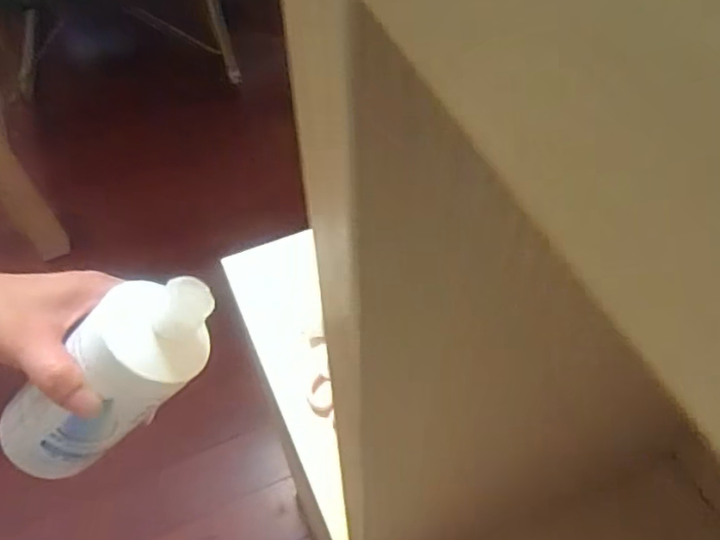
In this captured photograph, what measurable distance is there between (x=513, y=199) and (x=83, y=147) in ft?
5.701

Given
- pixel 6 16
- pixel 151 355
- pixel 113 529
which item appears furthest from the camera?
pixel 6 16

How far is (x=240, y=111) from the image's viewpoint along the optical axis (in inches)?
72.60

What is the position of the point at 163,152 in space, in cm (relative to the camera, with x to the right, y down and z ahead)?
(-57.6, -34.6, 188.9)

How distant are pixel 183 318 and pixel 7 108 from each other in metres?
1.713

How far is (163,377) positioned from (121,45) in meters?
1.681

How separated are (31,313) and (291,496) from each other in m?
0.952

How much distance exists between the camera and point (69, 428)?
0.362 metres

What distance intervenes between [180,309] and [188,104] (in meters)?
1.628

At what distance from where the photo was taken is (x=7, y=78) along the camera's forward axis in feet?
5.721

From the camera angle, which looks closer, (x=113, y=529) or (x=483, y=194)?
(x=483, y=194)

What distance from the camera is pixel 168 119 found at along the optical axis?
73.00 inches

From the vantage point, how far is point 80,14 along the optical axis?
169.7 centimetres

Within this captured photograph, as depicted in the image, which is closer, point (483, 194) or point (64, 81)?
point (483, 194)

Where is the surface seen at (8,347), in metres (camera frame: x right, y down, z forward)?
(-0.182, 0.041, 0.336)

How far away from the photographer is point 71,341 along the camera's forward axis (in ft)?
1.140

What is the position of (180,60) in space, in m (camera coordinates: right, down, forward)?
(-0.498, -0.584, 1.787)

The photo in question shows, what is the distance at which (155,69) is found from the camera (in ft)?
5.945

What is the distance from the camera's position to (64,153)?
1834 millimetres

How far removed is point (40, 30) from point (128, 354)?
1674 millimetres

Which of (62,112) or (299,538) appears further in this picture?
(62,112)

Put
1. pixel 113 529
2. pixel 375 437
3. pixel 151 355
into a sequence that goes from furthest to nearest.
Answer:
pixel 113 529
pixel 375 437
pixel 151 355

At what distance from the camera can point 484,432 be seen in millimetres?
436
